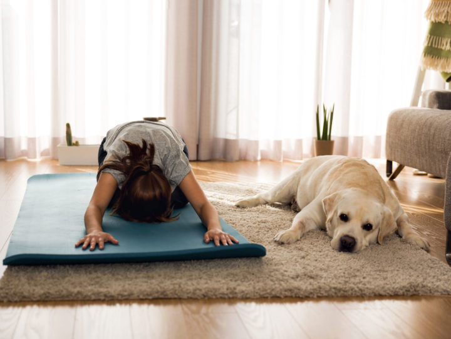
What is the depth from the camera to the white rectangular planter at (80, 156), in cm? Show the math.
Edge pixels: (57, 154), (98, 154)
Physical size parallel to the image plane ≈ 34.1 cm
Size in pixels = 98 - 57 = 41 px
Focal length ≈ 500 px
Depth = focal length × physical size / size in pixels = 500 × 34.1 / 41 = 415.9 cm
